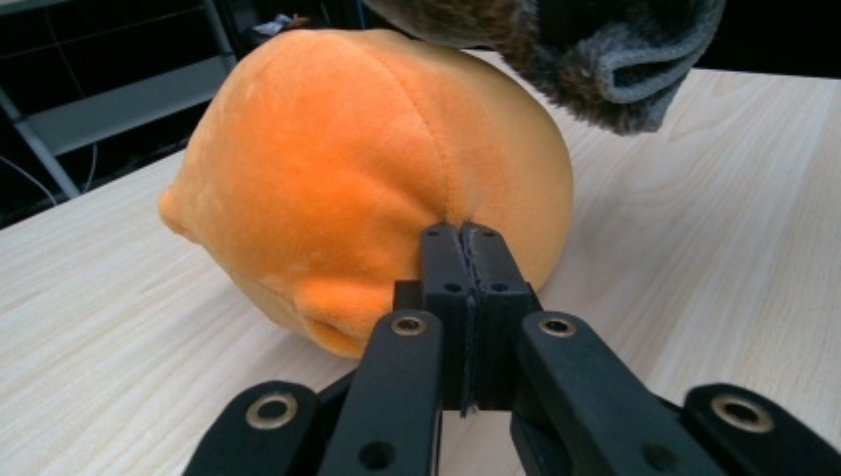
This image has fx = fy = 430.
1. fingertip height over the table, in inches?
The drop is 2.5 inches.
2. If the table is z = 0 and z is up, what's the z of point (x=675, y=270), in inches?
It's 0.0 inches up.
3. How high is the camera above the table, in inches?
It's 5.5 inches up.
